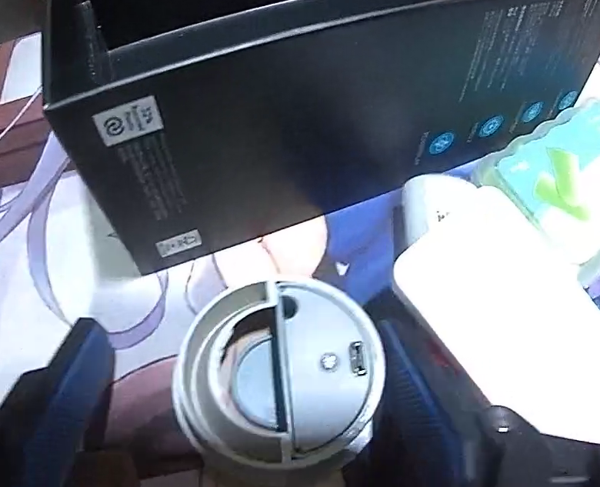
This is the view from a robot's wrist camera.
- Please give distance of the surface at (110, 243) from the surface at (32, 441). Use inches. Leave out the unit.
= 3.4
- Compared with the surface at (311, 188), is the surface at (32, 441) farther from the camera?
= no
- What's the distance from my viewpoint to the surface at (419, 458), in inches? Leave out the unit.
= 3.3
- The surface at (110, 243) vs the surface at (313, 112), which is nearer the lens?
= surface at (313, 112)
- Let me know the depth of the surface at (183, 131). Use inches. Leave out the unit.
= 3.7
